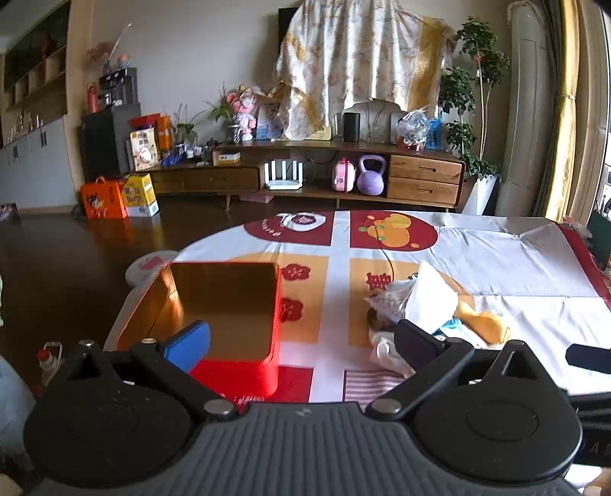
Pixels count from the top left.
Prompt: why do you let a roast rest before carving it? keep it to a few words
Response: so it keeps its juices

Prompt: does the open red tin seen at (228, 305) sit further than 9.5 inches away from the lens
Response: yes

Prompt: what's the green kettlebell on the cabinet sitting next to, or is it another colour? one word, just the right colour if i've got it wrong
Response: purple

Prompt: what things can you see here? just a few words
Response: open red box, table, kettlebell, white router, plants, curtain, wooden cabinet

Prompt: Find the depth of the spot at (143, 272). Measure in inches. Leave out the unit.
Response: 40.0

Prompt: Depth reading at the spot at (376, 342) (inches)? Leave out the unit.
Response: 13.0

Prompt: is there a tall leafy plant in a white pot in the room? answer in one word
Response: yes

